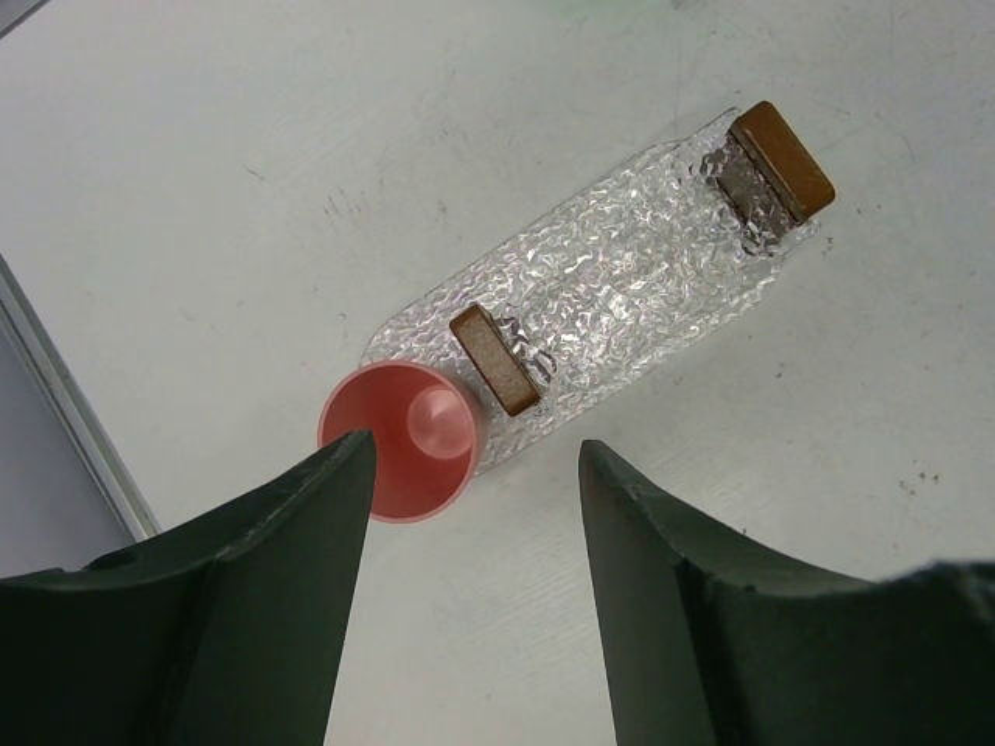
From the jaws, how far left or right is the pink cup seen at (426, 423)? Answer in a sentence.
The side offset from the fingertips to the pink cup seen at (426, 423) works out to 0.040m to the left.

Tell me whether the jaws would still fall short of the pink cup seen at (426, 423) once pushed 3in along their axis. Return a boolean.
True

